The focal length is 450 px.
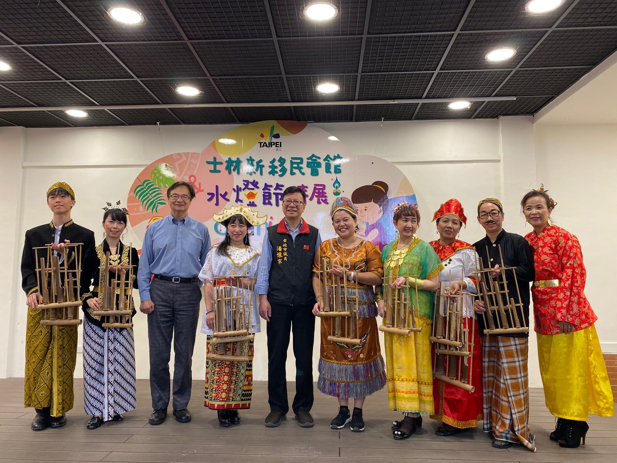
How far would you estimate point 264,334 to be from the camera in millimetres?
4988

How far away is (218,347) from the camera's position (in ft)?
10.3

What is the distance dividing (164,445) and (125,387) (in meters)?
0.66

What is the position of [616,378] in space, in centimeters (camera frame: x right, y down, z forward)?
(309, 148, 457)

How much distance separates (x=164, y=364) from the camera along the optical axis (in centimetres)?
332

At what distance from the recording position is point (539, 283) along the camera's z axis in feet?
9.86

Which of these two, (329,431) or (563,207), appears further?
(563,207)

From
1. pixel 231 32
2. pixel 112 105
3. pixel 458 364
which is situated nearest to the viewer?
pixel 458 364

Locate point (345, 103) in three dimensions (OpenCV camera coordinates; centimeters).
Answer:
(38, -131, 464)

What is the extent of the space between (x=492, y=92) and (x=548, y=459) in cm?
331

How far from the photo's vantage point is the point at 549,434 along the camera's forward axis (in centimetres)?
307

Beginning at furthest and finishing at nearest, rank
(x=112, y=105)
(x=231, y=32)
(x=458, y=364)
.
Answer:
(x=112, y=105), (x=231, y=32), (x=458, y=364)

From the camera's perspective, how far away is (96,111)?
4.94 meters

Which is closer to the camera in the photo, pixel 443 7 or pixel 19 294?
pixel 443 7

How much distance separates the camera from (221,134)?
5242 mm

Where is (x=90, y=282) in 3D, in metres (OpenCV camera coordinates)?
(-1.63, 0.38, 3.38)

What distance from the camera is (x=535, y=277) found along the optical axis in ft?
9.84

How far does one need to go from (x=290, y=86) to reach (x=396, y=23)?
1.34 metres

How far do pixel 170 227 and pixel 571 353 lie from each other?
2.85 meters

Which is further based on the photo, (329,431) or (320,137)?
(320,137)

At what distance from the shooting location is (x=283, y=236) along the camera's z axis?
3277 millimetres

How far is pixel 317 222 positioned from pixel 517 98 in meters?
2.43

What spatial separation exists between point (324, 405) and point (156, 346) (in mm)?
1481
